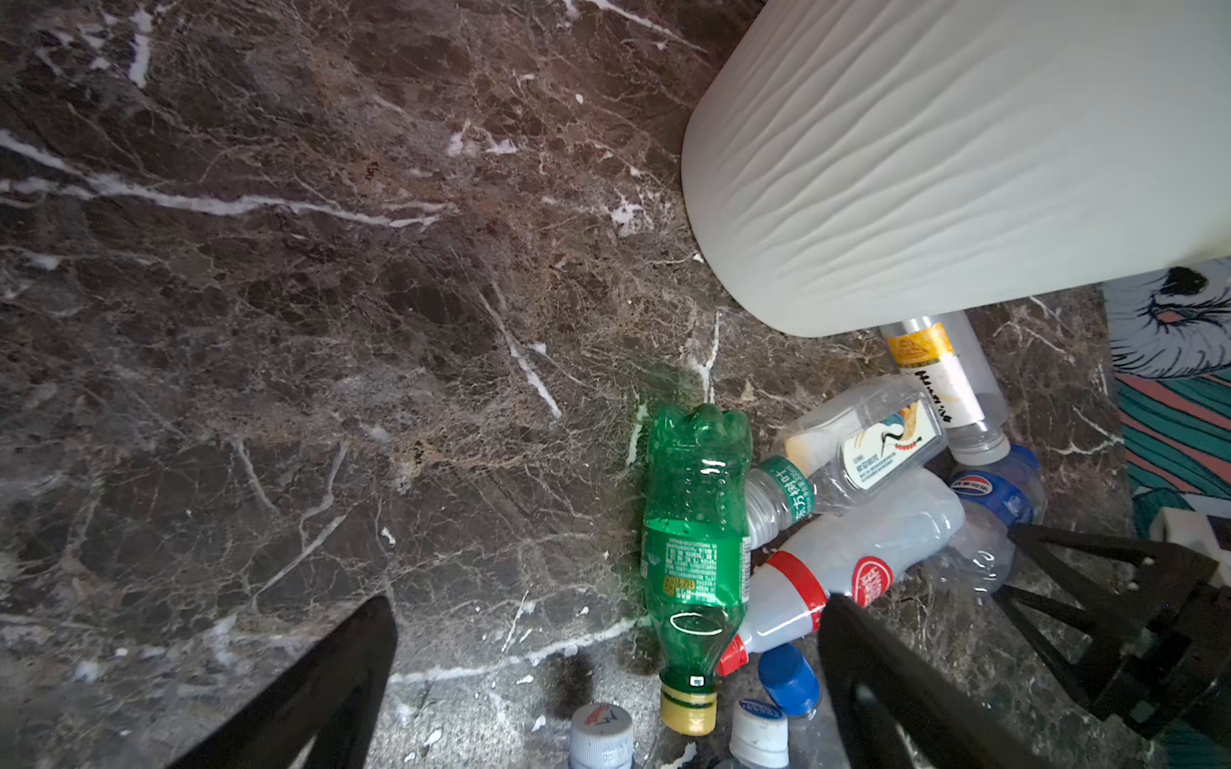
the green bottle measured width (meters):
0.056
